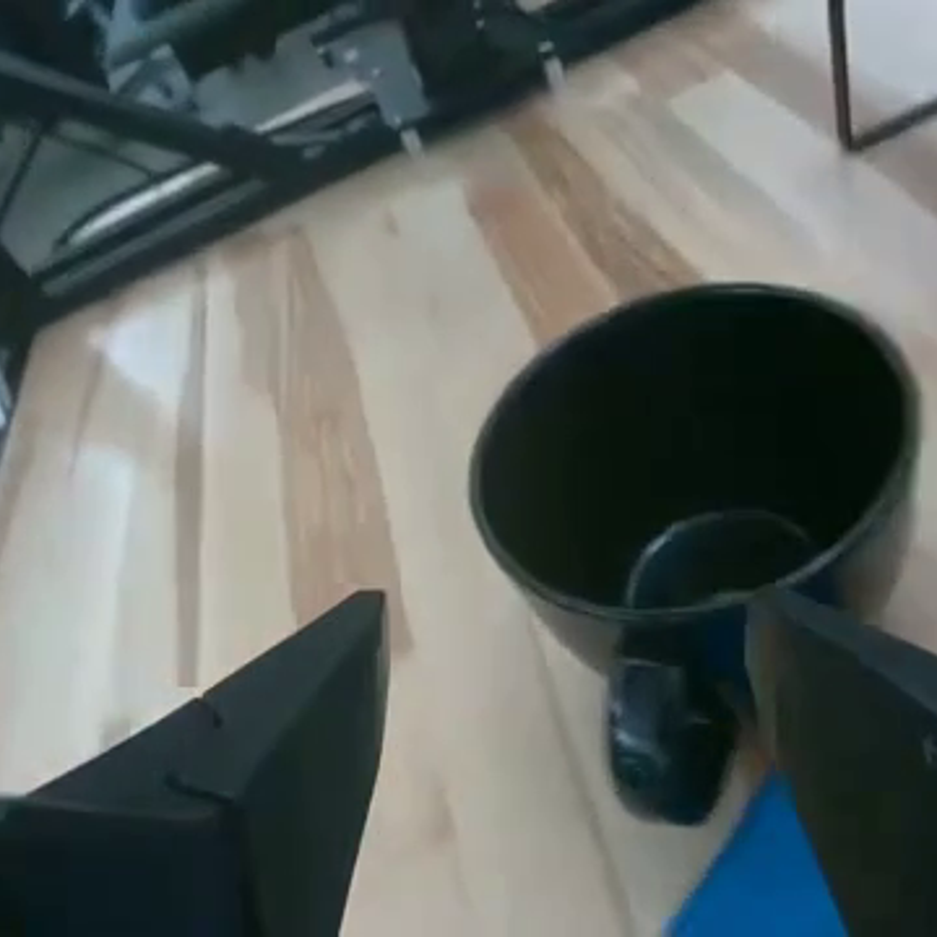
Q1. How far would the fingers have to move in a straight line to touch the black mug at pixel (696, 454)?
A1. roughly 17.0 centimeters

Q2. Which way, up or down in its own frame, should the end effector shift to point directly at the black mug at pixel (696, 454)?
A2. down

